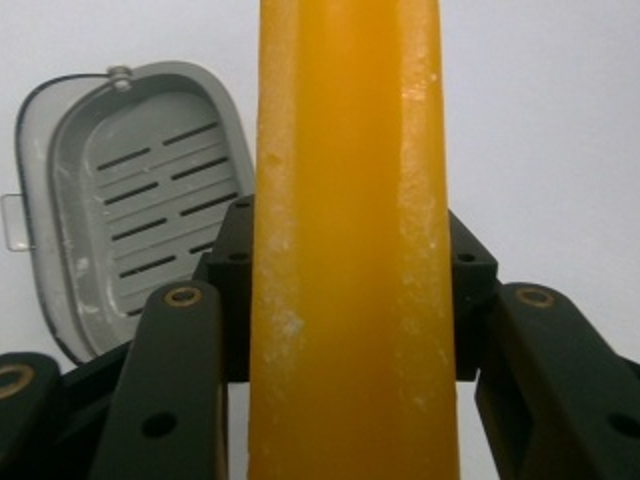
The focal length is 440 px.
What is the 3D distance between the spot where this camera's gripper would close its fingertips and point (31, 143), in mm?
122

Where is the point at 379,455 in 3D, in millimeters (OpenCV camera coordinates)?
(9, 34, 70)

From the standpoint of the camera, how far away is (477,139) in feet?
0.810

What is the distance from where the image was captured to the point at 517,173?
24.5 cm

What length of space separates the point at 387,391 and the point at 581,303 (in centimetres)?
20.4

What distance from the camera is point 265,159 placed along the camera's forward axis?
0.257 feet

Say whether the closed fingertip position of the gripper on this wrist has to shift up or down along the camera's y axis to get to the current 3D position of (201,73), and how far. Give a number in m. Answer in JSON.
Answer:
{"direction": "up", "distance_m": 0.064}

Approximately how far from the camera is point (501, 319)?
0.076 meters

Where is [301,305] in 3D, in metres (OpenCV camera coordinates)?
(-0.003, 0.011, 0.073)

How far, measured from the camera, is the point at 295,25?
0.258 ft

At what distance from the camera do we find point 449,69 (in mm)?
257

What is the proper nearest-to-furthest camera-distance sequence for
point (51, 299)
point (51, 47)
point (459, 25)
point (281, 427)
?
point (281, 427)
point (51, 299)
point (51, 47)
point (459, 25)

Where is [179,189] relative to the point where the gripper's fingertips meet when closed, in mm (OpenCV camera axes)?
(-59, -16, 69)

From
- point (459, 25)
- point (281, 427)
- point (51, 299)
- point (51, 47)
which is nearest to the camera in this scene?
point (281, 427)

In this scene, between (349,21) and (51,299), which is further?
(51,299)

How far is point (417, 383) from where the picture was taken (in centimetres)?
7.2

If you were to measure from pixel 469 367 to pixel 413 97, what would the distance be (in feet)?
0.174

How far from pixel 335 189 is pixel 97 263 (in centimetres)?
13.5

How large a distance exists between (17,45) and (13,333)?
149 millimetres

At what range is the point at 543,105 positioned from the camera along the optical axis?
0.848 ft

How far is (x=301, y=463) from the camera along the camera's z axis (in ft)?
0.228

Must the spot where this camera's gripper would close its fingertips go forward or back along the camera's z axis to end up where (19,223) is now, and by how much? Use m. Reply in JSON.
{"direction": "forward", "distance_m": 0.031}

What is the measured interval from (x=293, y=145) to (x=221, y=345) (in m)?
0.036

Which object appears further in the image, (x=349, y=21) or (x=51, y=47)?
(x=51, y=47)

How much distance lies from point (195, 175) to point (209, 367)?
13.0 cm

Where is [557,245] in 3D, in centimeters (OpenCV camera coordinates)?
(12.8, 0.3, 23.7)
